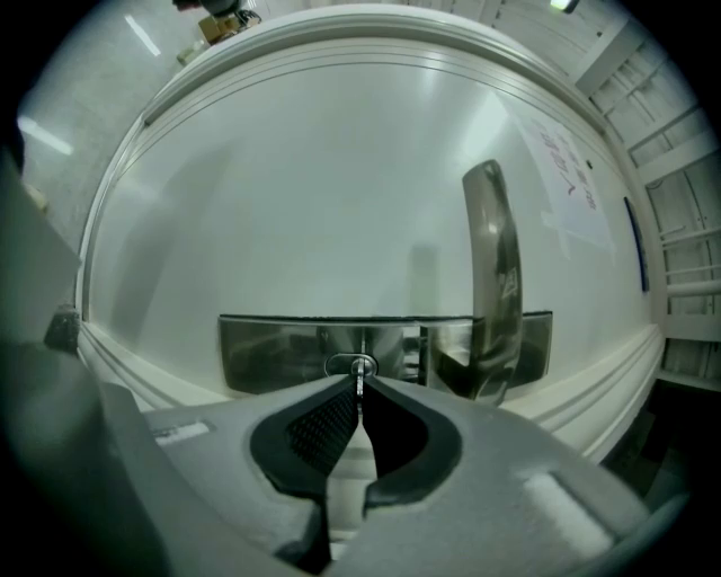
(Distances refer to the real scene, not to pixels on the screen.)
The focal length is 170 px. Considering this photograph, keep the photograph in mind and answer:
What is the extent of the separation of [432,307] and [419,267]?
0.032 m

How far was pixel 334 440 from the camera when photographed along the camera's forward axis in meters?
0.068

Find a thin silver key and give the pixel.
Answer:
(361, 380)

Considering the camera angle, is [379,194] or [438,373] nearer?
[438,373]

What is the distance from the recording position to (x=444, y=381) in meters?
0.120

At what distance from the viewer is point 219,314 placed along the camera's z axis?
0.445ft

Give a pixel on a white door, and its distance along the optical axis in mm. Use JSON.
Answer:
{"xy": [316, 204], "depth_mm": 140}

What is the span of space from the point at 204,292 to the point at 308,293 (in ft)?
0.395

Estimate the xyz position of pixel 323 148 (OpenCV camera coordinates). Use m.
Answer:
(-0.039, -0.148, 0.145)

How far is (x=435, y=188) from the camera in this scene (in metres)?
0.134

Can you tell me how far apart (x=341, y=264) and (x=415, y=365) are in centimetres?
9.5

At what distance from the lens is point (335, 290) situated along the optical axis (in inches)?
5.19

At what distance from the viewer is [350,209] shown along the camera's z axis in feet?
0.451

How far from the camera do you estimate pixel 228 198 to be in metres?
0.148

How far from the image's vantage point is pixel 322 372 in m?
0.126

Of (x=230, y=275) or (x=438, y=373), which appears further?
(x=230, y=275)

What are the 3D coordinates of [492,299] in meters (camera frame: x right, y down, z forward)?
(0.063, 0.005, 0.069)

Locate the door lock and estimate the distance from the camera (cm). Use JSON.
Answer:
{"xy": [282, 349], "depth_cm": 12.5}

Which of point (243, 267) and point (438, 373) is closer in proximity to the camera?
point (438, 373)

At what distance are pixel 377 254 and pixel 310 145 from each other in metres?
0.144

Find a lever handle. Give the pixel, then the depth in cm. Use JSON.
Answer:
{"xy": [492, 281], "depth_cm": 7.0}
